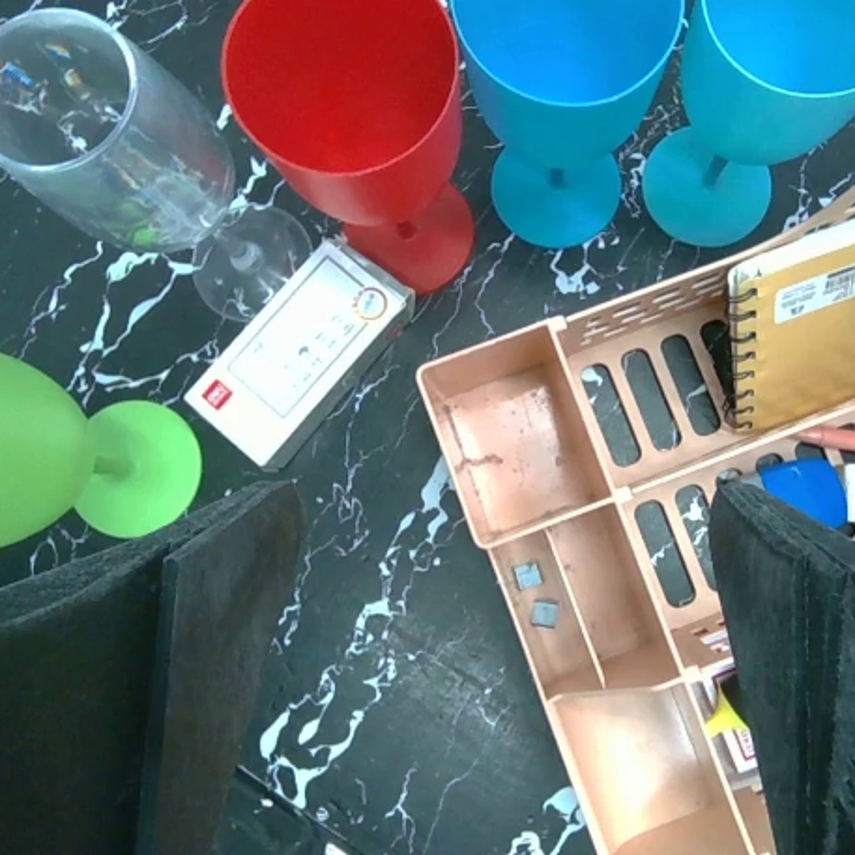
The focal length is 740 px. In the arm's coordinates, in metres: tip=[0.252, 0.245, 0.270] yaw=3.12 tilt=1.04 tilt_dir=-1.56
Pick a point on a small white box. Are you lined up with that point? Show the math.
Small white box: at (339, 311)
Going straight down, the gripper lands at: (527, 518)
Offset right in the picture ≈ -0.096 m
Offset up in the picture ≈ 0.104 m
Picture right, in the arm's axes = (cos(yaw), sin(yaw)) = (cos(3.12), sin(3.12)) = (-1.000, 0.022)
Picture up, in the arm's axes = (-sin(yaw), cos(yaw)) = (-0.022, -1.000)
Move = offset right × picture right + offset up × picture up = -0.096 × (-1.000, 0.022) + 0.104 × (-0.022, -1.000) = (0.094, -0.106) m
Goal = tip + move = (0.252, 0.245) + (0.094, -0.106) = (0.346, 0.139) m
Distance to move = √(0.094² + (-0.106)²) = 0.142 m
Lined up (within 0.02 m)? 0.142 ≥ 0.02, so no
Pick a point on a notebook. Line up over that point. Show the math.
Notebook: at (805, 302)
Going straight down, the gripper lands at: (527, 518)
Offset right in the picture ≈ 0.131 m
Offset up in the picture ≈ 0.099 m
Picture right, in the arm's axes = (cos(yaw), sin(yaw)) = (cos(3.12), sin(3.12)) = (-1.000, 0.022)
Picture up, in the arm's axes = (-sin(yaw), cos(yaw)) = (-0.022, -1.000)
Move = offset right × picture right + offset up × picture up = 0.131 × (-1.000, 0.022) + 0.099 × (-0.022, -1.000) = (-0.133, -0.096) m
Goal = tip + move = (0.252, 0.245) + (-0.133, -0.096) = (0.119, 0.149) m
Distance to move = √((-0.133)² + (-0.096)²) = 0.164 m
Lined up before moving (within 0.02 m)? 0.164 ≥ 0.02, so no
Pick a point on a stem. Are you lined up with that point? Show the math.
Stem: at (710, 176)
Going straight down, the gripper lands at: (527, 518)
Offset right in the picture ≈ 0.100 m
Offset up in the picture ≈ 0.188 m
Picture right, in the arm's axes = (cos(yaw), sin(yaw)) = (cos(3.12), sin(3.12)) = (-1.000, 0.022)
Picture up, in the arm's axes = (-sin(yaw), cos(yaw)) = (-0.022, -1.000)
Move = offset right × picture right + offset up × picture up = 0.100 × (-1.000, 0.022) + 0.188 × (-0.022, -1.000) = (-0.104, -0.186) m
Goal = tip + move = (0.252, 0.245) + (-0.104, -0.186) = (0.148, 0.059) m
Distance to move = √((-0.104)² + (-0.186)²) = 0.213 m
Lined up (within 0.02 m)? 0.213 ≥ 0.02, so no
